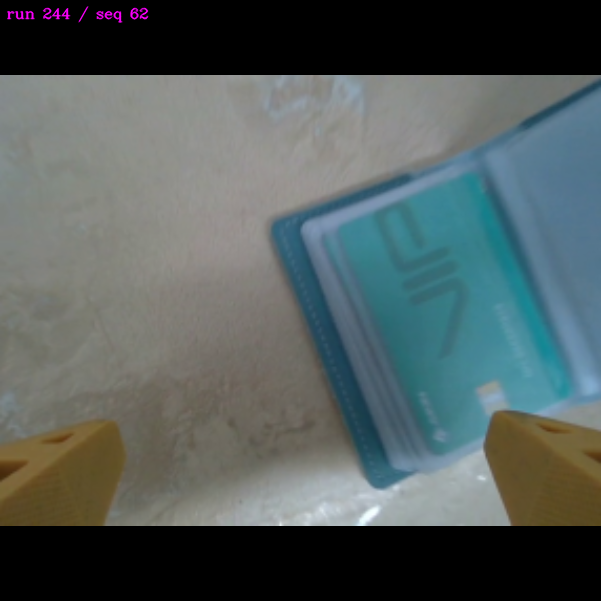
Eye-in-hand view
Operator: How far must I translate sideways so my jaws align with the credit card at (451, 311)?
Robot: right: 2.1 inches
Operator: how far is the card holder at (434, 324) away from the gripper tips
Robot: 2.5 inches
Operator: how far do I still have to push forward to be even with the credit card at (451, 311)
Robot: 1.8 inches
